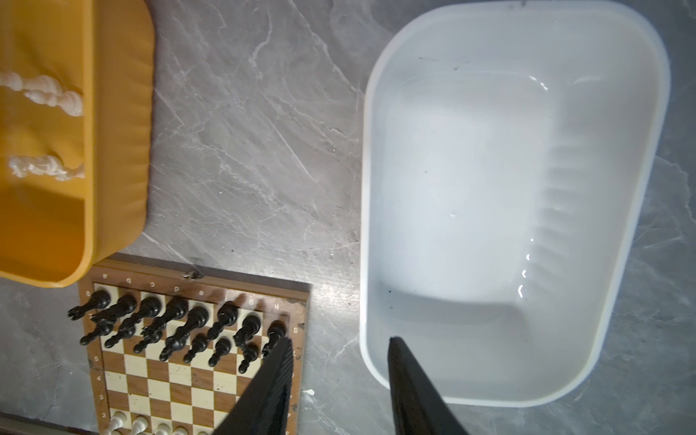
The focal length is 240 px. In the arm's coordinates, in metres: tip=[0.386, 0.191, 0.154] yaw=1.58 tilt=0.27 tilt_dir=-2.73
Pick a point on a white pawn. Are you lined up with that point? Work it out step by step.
White pawn: pixel (117, 422)
Where the gripper would land: (353, 233)
Gap right in the picture ≈ -0.266 m
Gap up in the picture ≈ -0.213 m
Picture right, in the arm's axes = (cos(yaw), sin(yaw)) = (cos(1.58), sin(1.58)) = (-0.009, 1.000)
Picture up, in the arm's axes = (-sin(yaw), cos(yaw)) = (-1.000, -0.009)
Move = gap right × picture right + gap up × picture up = -0.266 × (-0.009, 1.000) + (-0.213) × (-1.000, -0.009) = (0.215, -0.264) m
Target = tip + move = (0.386, 0.191) + (0.215, -0.264) = (0.601, -0.073) m
Length of the move = √(0.215² + (-0.264)²) = 0.340 m
Lined up (within 0.02 m)? 0.340 ≥ 0.02, so no
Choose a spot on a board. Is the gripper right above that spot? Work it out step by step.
Board: pixel (187, 396)
Where the gripper would land: (353, 233)
Gap right in the picture ≈ -0.182 m
Gap up in the picture ≈ -0.178 m
Picture right, in the arm's axes = (cos(yaw), sin(yaw)) = (cos(1.58), sin(1.58)) = (-0.009, 1.000)
Picture up, in the arm's axes = (-sin(yaw), cos(yaw)) = (-1.000, -0.009)
Move = gap right × picture right + gap up × picture up = -0.182 × (-0.009, 1.000) + (-0.178) × (-1.000, -0.009) = (0.180, -0.180) m
Target = tip + move = (0.386, 0.191) + (0.180, -0.180) = (0.566, 0.011) m
Length of the move = √(0.180² + (-0.180)²) = 0.255 m
Lined up (within 0.02 m)? 0.255 ≥ 0.02, so no
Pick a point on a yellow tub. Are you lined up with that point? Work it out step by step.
Yellow tub: pixel (69, 222)
Where the gripper would land: (353, 233)
Gap right in the picture ≈ -0.289 m
Gap up in the picture ≈ 0.005 m
Picture right, in the arm's axes = (cos(yaw), sin(yaw)) = (cos(1.58), sin(1.58)) = (-0.009, 1.000)
Picture up, in the arm's axes = (-sin(yaw), cos(yaw)) = (-1.000, -0.009)
Move = gap right × picture right + gap up × picture up = -0.289 × (-0.009, 1.000) + 0.005 × (-1.000, -0.009) = (-0.002, -0.289) m
Target = tip + move = (0.386, 0.191) + (-0.002, -0.289) = (0.384, -0.098) m
Length of the move = √((-0.002)² + (-0.289)²) = 0.289 m
Lined up (within 0.02 m)? 0.289 ≥ 0.02, so no
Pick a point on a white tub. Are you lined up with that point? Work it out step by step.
White tub: pixel (516, 97)
Where the gripper would land: (353, 233)
Gap right in the picture ≈ 0.127 m
Gap up in the picture ≈ 0.109 m
Picture right, in the arm's axes = (cos(yaw), sin(yaw)) = (cos(1.58), sin(1.58)) = (-0.009, 1.000)
Picture up, in the arm's axes = (-sin(yaw), cos(yaw)) = (-1.000, -0.009)
Move = gap right × picture right + gap up × picture up = 0.127 × (-0.009, 1.000) + 0.109 × (-1.000, -0.009) = (-0.110, 0.126) m
Target = tip + move = (0.386, 0.191) + (-0.110, 0.126) = (0.276, 0.317) m
Length of the move = √((-0.110)² + 0.126²) = 0.167 m
Lined up (within 0.02 m)? 0.167 ≥ 0.02, so no
